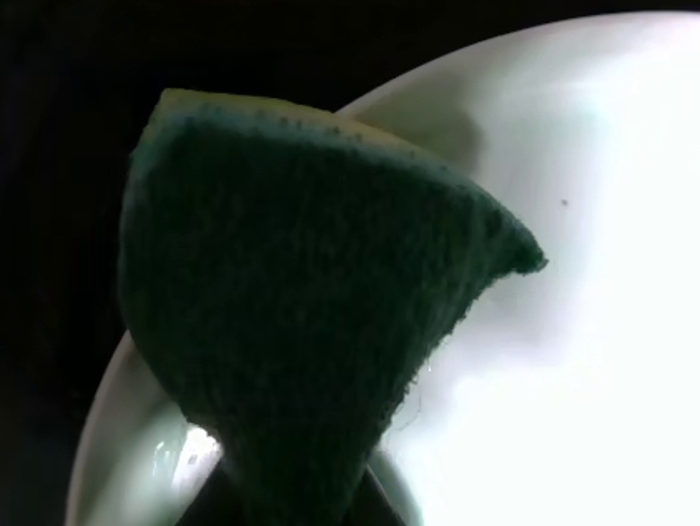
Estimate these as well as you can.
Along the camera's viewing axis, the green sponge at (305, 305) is 0.074 m out.
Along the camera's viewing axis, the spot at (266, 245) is 0.073 m out.
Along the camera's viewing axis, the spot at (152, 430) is 0.093 m out.
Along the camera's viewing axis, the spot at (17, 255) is 0.083 m out.
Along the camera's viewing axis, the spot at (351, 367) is 0.077 m out.
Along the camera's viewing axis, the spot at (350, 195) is 0.074 m out.
